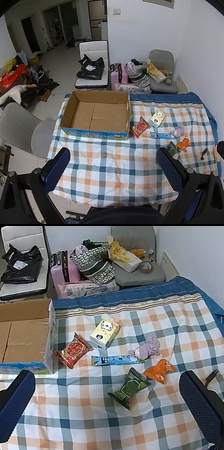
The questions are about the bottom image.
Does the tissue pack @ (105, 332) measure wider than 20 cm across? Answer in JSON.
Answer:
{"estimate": false}
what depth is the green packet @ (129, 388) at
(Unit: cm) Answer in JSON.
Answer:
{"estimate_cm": 49.6}
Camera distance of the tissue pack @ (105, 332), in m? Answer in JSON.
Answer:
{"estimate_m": 0.610}
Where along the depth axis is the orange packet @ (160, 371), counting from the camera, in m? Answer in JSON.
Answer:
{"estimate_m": 0.529}
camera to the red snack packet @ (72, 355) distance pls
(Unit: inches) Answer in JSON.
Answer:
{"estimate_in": 22.7}
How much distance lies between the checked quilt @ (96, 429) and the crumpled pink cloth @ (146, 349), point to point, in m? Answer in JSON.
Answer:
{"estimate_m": 0.308}
